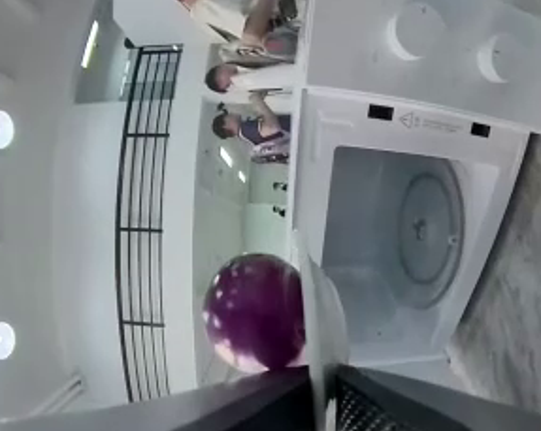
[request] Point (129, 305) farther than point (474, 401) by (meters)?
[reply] 4.20 m
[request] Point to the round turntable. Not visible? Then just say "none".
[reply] (421, 219)
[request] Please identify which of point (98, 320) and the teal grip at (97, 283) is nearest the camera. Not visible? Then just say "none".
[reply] none
